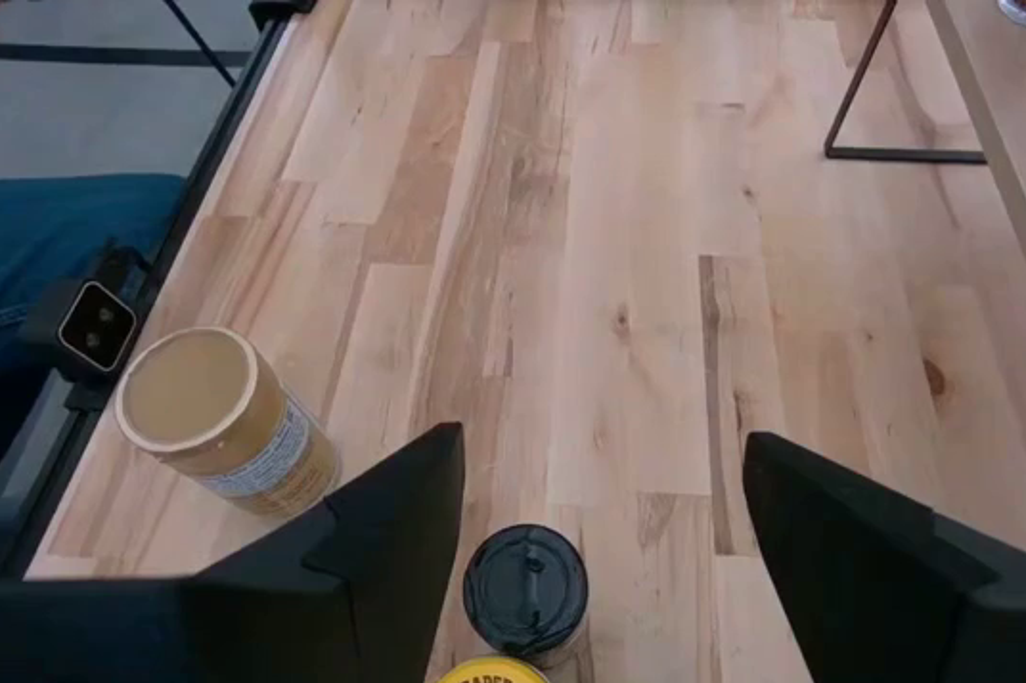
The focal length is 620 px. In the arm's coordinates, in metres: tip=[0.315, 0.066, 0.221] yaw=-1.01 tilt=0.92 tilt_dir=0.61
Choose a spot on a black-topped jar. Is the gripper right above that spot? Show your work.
Black-topped jar: pixel (523, 582)
Going straight down, the gripper lands at: (599, 635)
Error right in the picture ≈ -0.027 m
Error up in the picture ≈ 0.004 m
Picture right, in the arm's axes = (cos(yaw), sin(yaw)) = (cos(-1.01), sin(-1.01)) = (0.532, -0.847)
Picture up, in the arm's axes = (-sin(yaw), cos(yaw)) = (0.847, 0.532)
Move = error right * picture right + error up * picture up = -0.027 * (0.532, -0.847) + 0.004 * (0.847, 0.532) = (-0.011, 0.025) m
Target = tip + move = (0.315, 0.066) + (-0.011, 0.025) = (0.304, 0.091) m
Length of the move = sqrt((-0.011)^2 + 0.025^2) = 0.027 m
Lined up (within 0.02 m)? 0.027 >= 0.02, so no
